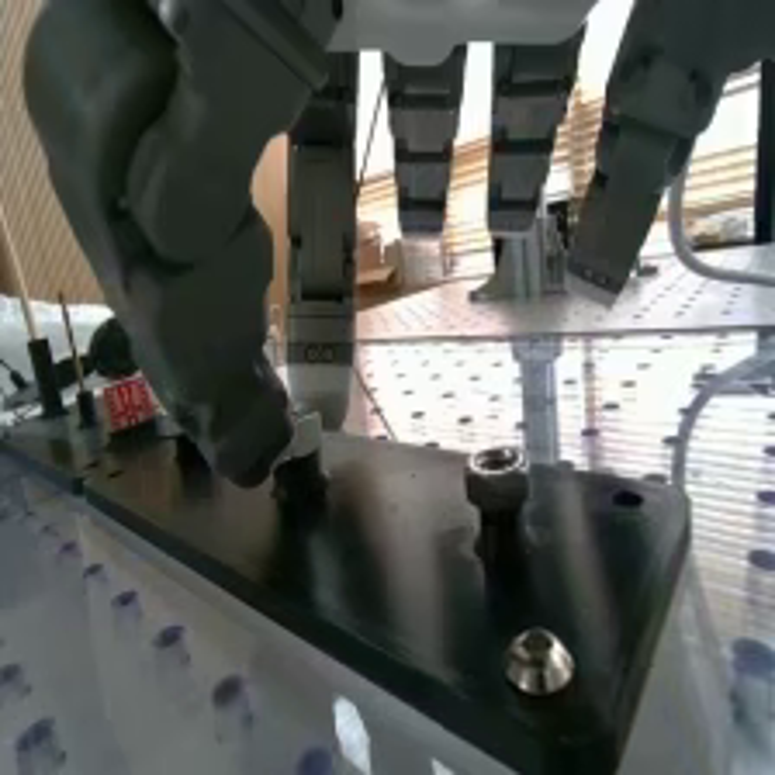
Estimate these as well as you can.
- The larger nut seen at (496, 479) width, in cm? Number only.
= 1.1
- Where along the depth axis is the larger nut seen at (496, 479), counting from the camera, in cm? Number only.
= 9.2
